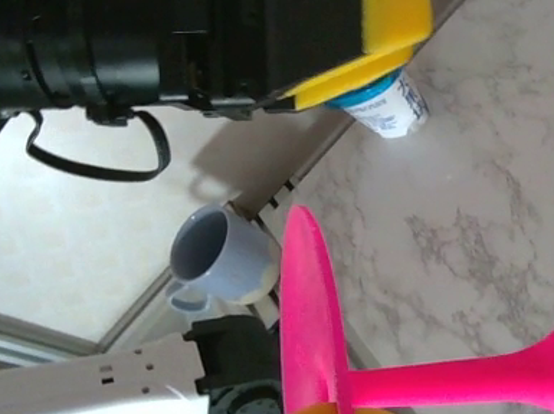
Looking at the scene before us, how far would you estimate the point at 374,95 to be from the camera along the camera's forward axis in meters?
0.534

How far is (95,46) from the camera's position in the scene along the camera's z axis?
22.4 centimetres

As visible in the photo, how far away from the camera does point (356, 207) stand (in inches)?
24.09

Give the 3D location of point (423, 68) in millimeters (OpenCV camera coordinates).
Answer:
(169, -159, 638)

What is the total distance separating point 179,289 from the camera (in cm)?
62.6

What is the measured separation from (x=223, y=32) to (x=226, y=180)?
0.538m

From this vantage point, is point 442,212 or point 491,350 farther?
point 442,212

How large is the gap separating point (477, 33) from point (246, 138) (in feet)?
0.982

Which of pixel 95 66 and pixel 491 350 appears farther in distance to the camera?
pixel 491 350

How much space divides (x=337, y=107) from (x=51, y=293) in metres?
0.431

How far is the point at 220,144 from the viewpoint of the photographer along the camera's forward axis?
0.708m

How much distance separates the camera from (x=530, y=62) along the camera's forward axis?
54.3 centimetres

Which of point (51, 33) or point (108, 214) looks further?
point (108, 214)

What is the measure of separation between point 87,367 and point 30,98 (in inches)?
9.19

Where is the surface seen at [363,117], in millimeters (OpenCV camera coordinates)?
(90, -93, 582)

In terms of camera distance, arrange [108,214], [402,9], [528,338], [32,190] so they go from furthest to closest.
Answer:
[108,214] > [32,190] > [528,338] > [402,9]

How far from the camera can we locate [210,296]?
65.8cm

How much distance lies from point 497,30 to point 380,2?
459 millimetres

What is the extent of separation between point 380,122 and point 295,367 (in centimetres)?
48.5

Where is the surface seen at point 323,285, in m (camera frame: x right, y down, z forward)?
(0.008, 0.014, 0.100)

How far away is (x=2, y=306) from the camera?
71.3 centimetres

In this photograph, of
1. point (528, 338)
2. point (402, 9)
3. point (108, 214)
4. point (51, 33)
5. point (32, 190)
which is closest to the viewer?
point (402, 9)

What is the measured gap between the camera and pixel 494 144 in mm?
529
